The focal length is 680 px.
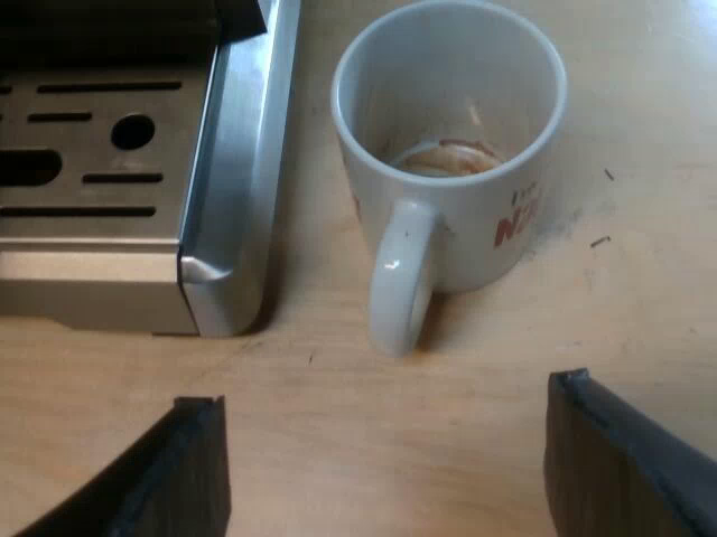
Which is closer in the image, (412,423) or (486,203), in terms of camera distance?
(486,203)

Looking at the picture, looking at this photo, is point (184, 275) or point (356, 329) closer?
point (184, 275)

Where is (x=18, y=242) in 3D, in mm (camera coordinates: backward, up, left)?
(-272, 15, 138)

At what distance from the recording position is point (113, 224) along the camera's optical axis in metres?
0.271

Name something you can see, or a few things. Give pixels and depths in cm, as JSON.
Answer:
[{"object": "white mug", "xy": [448, 236], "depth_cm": 25.4}, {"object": "coffee machine", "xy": [236, 168], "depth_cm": 28.3}, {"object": "table", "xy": [336, 448], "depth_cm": 28.6}]

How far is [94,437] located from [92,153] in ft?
0.397

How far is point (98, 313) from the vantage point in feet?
0.953

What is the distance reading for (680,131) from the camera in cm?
33.6

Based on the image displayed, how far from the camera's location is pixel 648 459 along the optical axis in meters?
0.084

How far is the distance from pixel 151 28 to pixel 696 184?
26.1 cm

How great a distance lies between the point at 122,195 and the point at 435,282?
0.437 feet

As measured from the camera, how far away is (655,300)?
11.87 inches

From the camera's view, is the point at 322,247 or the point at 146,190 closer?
the point at 146,190

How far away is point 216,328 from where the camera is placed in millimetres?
287

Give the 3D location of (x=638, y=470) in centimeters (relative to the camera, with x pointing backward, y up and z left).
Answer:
(-8.3, -2.3, -3.2)

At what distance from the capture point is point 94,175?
0.282 metres

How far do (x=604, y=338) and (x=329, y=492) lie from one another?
5.26 inches

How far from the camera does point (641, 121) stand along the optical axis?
1.114 feet
